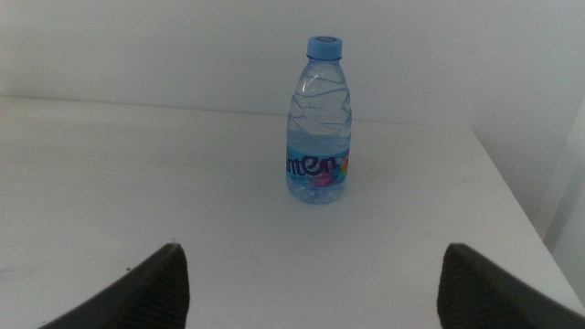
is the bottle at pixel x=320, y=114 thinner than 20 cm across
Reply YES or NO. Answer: YES
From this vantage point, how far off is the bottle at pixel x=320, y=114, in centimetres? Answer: 39.0 cm
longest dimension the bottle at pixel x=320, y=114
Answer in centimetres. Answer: 16.7 cm
